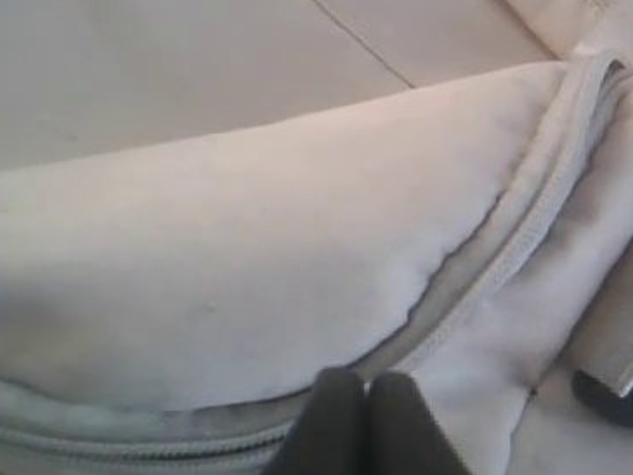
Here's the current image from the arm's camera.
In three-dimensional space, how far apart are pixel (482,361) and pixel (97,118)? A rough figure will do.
18 cm

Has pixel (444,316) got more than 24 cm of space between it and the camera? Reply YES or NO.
NO

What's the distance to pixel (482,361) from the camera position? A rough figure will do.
19 cm

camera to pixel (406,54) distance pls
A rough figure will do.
34 cm

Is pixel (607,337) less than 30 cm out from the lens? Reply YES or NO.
YES

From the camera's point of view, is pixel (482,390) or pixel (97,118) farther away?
Pixel (97,118)

